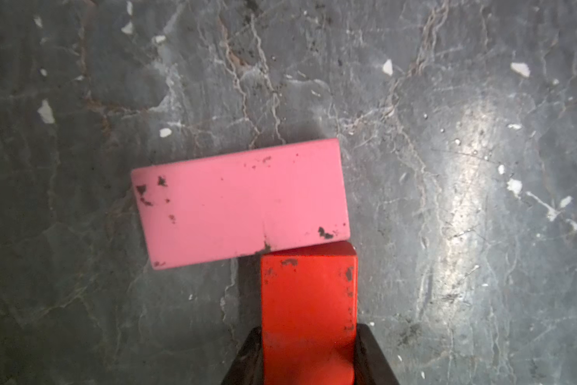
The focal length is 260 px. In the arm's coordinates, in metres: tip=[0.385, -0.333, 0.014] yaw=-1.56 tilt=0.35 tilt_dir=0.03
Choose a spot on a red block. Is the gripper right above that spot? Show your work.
Red block: pixel (307, 298)
Where the gripper would land: (310, 345)
Error right in the image ≈ -0.001 m
Error up in the image ≈ 0.026 m
Image right, in the arm's axes = (cos(yaw), sin(yaw)) = (cos(-1.56), sin(-1.56)) = (0.011, -1.000)
Image up, in the arm's axes = (-sin(yaw), cos(yaw)) = (1.000, 0.011)
Move = error right × image right + error up × image up = -0.001 × (0.011, -1.000) + 0.026 × (1.000, 0.011) = (0.026, 0.001) m
New position = tip + move = (0.385, -0.333) + (0.026, 0.001) = (0.411, -0.332) m
Length of the move = √(0.026² + 0.001²) = 0.026 m
Lined up (within 0.02 m)? 0.026 ≥ 0.02, so no
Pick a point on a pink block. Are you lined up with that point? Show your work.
Pink block: pixel (240, 203)
Where the gripper would land: (310, 345)
Error right in the image ≈ -0.018 m
Error up in the image ≈ 0.051 m
Image right, in the arm's axes = (cos(yaw), sin(yaw)) = (cos(-1.56), sin(-1.56)) = (0.011, -1.000)
Image up, in the arm's axes = (-sin(yaw), cos(yaw)) = (1.000, 0.011)
Move = error right × image right + error up × image up = -0.018 × (0.011, -1.000) + 0.051 × (1.000, 0.011) = (0.051, 0.019) m
New position = tip + move = (0.385, -0.333) + (0.051, 0.019) = (0.436, -0.314) m
Length of the move = √(0.051² + 0.019²) = 0.054 m
Lined up (within 0.02 m)? 0.054 ≥ 0.02, so no
